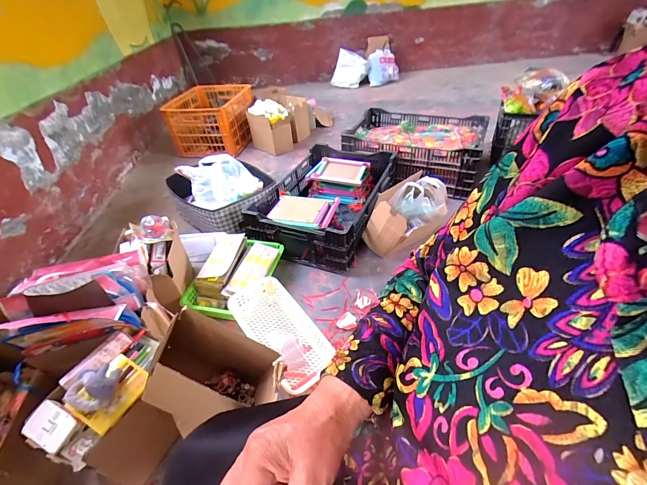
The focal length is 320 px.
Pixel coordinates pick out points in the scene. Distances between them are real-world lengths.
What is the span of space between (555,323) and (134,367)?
2.289 ft

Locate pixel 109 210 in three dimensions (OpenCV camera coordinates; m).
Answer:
(-1.127, -0.170, 1.657)

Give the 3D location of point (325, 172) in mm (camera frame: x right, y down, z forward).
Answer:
(9, -316, 1434)

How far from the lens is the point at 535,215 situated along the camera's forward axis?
0.176m

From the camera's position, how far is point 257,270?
1.027 meters

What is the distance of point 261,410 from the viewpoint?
1.362ft

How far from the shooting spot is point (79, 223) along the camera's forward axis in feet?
4.840

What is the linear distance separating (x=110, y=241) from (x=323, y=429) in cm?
158.2

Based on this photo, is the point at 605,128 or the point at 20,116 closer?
the point at 605,128

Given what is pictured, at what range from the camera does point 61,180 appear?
1396 millimetres

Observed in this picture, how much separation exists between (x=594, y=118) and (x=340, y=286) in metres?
0.920

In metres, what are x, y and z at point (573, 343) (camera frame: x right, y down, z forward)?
(0.122, 0.049, 0.154)

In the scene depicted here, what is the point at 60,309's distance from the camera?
64.7 centimetres

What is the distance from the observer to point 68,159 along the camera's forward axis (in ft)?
4.782

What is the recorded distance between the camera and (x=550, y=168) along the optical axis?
18.6 cm

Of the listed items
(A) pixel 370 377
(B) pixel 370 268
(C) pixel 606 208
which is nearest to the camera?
(C) pixel 606 208

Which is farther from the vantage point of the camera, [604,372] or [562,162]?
[562,162]

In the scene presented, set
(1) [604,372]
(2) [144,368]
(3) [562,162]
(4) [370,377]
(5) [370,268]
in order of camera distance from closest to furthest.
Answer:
(1) [604,372], (3) [562,162], (4) [370,377], (2) [144,368], (5) [370,268]

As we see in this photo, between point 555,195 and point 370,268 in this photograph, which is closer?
point 555,195

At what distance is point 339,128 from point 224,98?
0.938 m

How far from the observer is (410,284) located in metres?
0.352

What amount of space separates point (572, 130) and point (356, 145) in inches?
54.53

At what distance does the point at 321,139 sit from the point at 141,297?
1760 millimetres
